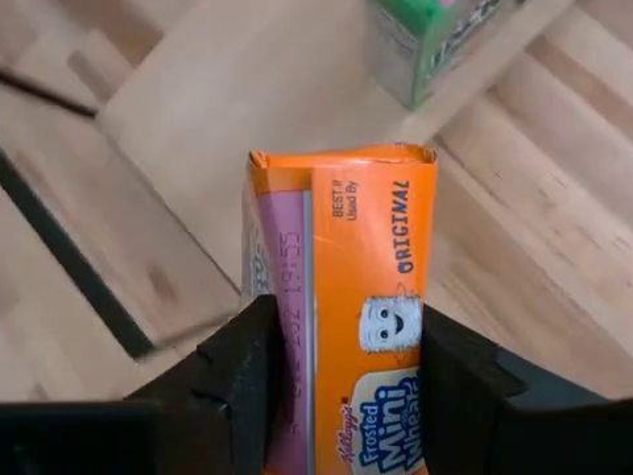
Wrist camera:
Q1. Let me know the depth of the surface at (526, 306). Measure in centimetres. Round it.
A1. Approximately 31 centimetres.

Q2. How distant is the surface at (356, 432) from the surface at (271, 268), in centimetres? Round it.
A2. It's about 4 centimetres.

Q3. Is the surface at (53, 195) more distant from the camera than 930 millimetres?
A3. no

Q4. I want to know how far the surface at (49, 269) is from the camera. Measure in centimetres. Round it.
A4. Maybe 39 centimetres.

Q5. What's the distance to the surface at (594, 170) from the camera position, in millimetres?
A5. Its depth is about 304 millimetres.

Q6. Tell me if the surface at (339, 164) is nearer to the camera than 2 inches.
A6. no

